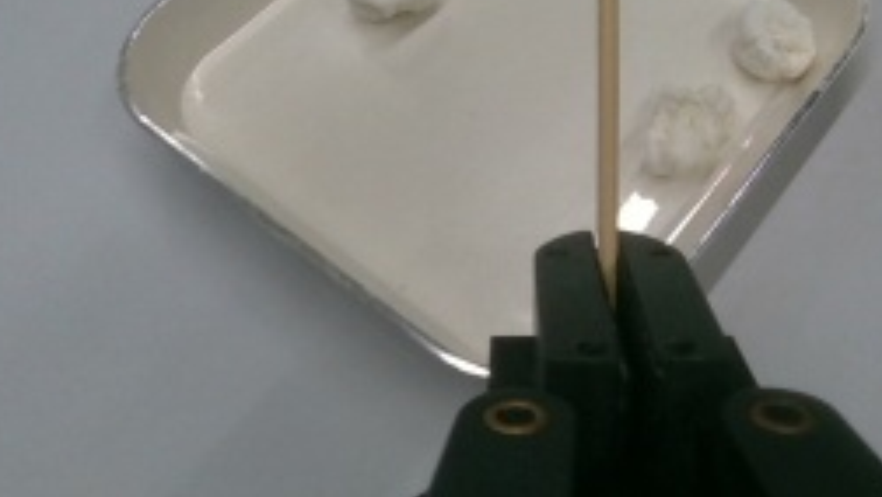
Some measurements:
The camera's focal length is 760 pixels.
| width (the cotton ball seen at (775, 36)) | 0.022 m |
